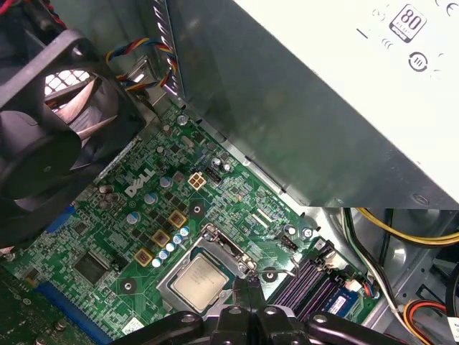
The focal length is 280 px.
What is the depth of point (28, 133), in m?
0.10
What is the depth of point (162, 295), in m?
0.21
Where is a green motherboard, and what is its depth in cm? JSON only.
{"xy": [115, 238], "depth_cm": 21.1}
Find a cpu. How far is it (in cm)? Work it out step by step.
Location: (202, 282)
Endpoints: (186, 300), (214, 267)
Apparent size = √((214 − 186)² + (300 − 267)²) = 43 px
True size ≈ 3.2 cm
Depth = focal length × true size / apparent size = 280 × 3.2 / 43 = 20.8 cm
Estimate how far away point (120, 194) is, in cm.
21.5
